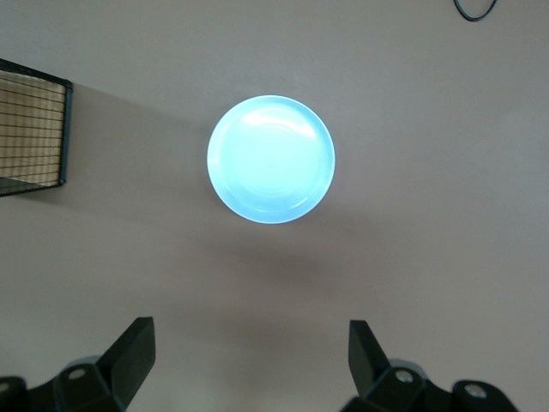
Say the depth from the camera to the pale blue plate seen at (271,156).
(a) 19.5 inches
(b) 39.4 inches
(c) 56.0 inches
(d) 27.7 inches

(a) 19.5 inches

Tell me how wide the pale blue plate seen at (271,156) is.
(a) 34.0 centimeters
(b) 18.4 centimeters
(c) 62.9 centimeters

(b) 18.4 centimeters

